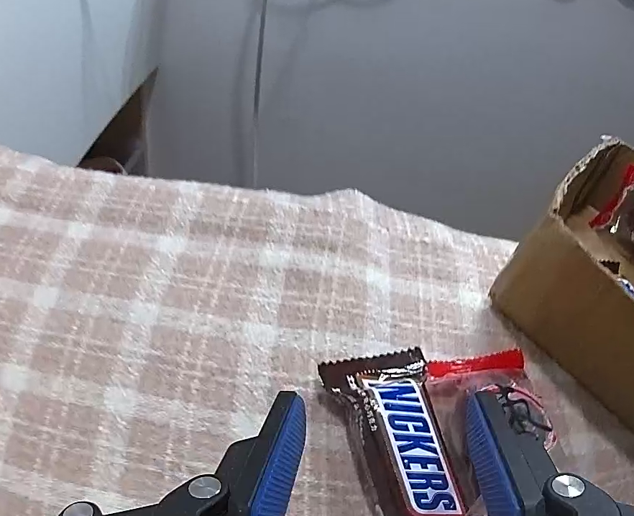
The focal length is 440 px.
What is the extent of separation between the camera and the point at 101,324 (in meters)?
0.162

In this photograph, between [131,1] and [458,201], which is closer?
[131,1]

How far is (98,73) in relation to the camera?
15.66 inches

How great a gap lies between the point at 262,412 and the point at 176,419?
0.032m

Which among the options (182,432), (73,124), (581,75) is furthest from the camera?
(581,75)

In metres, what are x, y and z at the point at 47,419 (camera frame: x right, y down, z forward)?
(-0.101, 0.055, 0.132)

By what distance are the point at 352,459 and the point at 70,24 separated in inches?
15.77

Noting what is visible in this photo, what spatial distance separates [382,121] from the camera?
0.616 meters

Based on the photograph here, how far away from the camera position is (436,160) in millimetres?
654

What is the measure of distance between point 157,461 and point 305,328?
7.9 centimetres

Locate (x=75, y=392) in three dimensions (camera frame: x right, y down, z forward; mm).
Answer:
(-92, 47, 142)

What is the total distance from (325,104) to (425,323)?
483 millimetres

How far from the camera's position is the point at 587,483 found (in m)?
0.064

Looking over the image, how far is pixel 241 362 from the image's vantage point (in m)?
0.164

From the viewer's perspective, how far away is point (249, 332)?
0.173m

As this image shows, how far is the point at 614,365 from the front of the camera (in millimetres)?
157

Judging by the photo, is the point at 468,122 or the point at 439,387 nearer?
the point at 439,387

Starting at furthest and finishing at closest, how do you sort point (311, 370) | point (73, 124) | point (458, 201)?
1. point (458, 201)
2. point (73, 124)
3. point (311, 370)

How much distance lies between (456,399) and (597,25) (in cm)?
58.3

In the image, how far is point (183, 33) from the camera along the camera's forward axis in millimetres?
535

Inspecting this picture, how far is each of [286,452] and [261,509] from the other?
2.2cm

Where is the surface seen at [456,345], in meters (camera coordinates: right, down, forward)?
(0.062, 0.039, 0.187)

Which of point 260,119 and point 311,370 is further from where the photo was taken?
point 260,119
